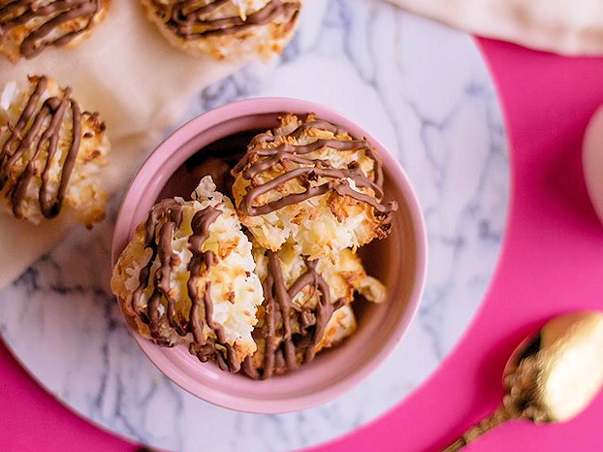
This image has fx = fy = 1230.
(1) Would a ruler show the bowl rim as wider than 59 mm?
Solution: yep
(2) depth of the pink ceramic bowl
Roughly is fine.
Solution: 384 mm
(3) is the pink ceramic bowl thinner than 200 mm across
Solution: yep
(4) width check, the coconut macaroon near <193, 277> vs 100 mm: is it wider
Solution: nope
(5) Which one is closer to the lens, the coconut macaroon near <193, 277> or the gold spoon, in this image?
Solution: the coconut macaroon
